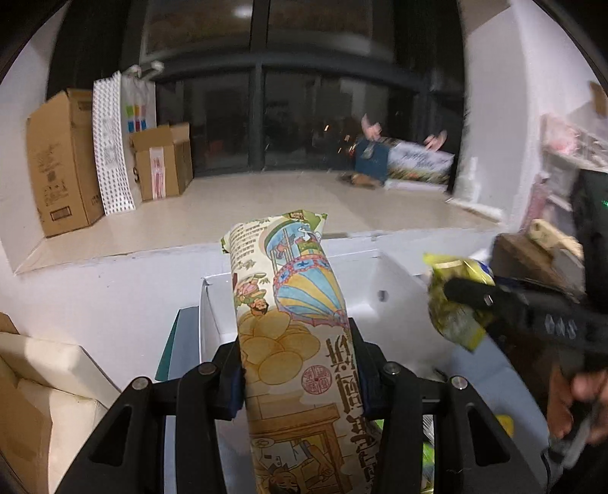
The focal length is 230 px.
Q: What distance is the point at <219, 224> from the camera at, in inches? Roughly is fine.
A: 17
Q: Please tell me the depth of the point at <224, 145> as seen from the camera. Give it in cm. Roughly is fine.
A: 75
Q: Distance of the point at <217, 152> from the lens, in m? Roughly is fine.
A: 0.76
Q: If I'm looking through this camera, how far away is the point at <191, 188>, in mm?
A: 640
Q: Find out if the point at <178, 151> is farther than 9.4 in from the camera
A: yes
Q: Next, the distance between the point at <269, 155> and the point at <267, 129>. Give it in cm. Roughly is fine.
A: 11
